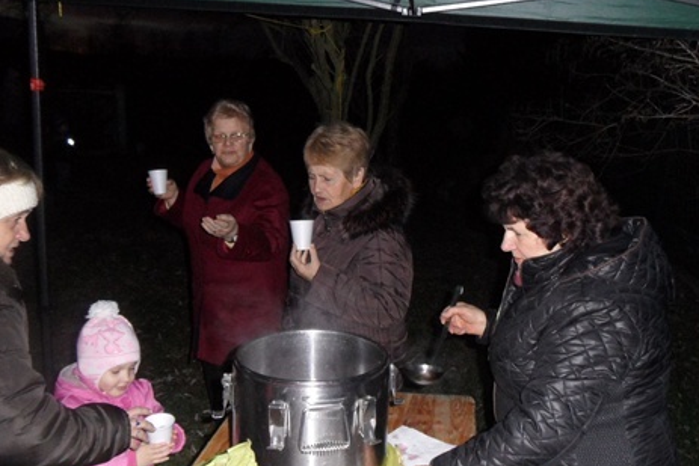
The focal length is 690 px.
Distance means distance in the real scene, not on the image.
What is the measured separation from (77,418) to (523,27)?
8.70 ft

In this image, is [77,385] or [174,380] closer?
[77,385]

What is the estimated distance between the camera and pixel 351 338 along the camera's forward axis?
2.07 meters

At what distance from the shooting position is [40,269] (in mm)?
3765

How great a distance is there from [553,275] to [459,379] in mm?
4056

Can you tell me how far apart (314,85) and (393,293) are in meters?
6.86

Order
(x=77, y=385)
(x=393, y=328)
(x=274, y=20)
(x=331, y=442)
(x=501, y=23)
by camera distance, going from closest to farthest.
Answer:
1. (x=331, y=442)
2. (x=77, y=385)
3. (x=393, y=328)
4. (x=501, y=23)
5. (x=274, y=20)

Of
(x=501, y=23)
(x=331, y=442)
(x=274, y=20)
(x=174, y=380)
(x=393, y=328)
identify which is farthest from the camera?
(x=274, y=20)

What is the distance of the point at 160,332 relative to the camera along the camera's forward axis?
6.61 meters

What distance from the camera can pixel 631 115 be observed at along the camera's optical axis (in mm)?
6668

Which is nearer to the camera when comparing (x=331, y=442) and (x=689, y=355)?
(x=331, y=442)

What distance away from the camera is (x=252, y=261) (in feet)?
10.8

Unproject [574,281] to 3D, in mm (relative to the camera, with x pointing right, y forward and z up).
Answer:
(591, 1776, -127)

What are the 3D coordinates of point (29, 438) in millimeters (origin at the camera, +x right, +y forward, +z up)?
(-763, 1665, -491)

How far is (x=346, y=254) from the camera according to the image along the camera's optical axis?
2717mm

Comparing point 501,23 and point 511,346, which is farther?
point 501,23

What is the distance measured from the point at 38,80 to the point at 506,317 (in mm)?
2735

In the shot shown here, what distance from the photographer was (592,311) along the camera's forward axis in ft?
5.69

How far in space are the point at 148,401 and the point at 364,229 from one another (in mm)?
1009

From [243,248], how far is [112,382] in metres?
1.10

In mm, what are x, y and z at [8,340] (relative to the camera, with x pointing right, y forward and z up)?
(-806, 1660, -255)

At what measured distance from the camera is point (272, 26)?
9.27 m

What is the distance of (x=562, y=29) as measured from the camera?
11.1 ft
